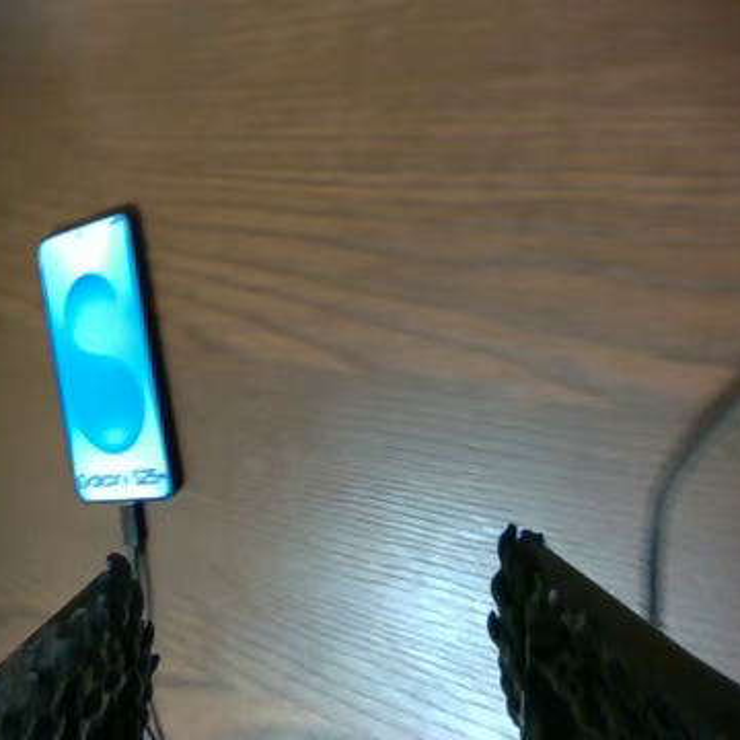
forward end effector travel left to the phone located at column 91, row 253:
29 cm
